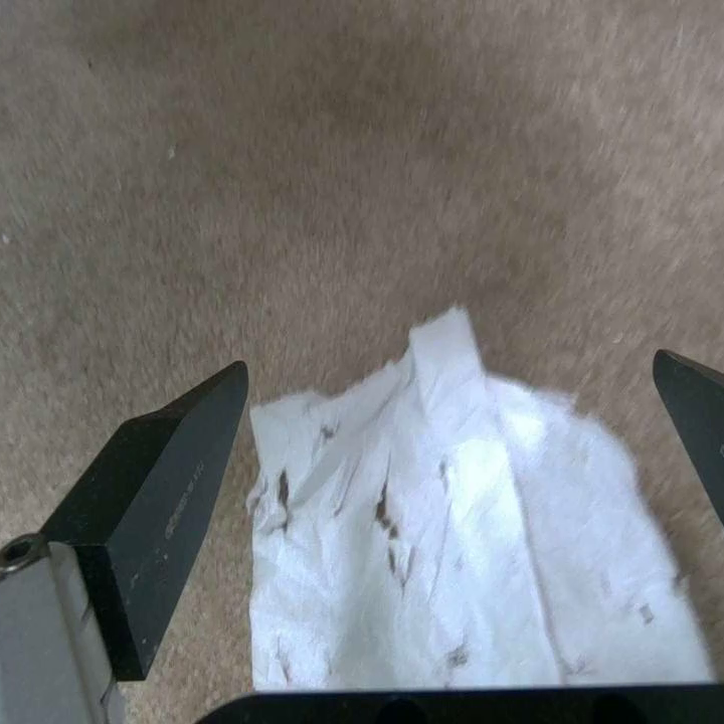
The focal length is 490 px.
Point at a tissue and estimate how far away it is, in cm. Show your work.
Pixel: (460, 544)
Opposite edges: (245, 502), (640, 494)
Size in the image = sqrt((640 - 245)^2 + (502 - 494)^2) = 395 px
Physical size: about 14.2 cm
Distance from the camera = focal length * physical size / size in the image = 490 * 14.2 / 395 = 17.6 cm
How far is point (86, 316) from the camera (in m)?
0.216
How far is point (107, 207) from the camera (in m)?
0.240
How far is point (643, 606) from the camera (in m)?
0.157
